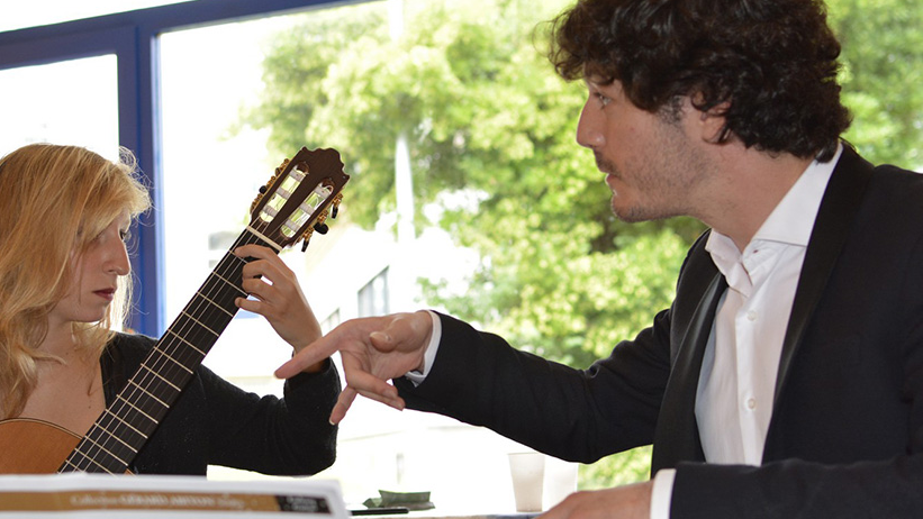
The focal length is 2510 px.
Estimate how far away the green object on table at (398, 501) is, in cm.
349.8
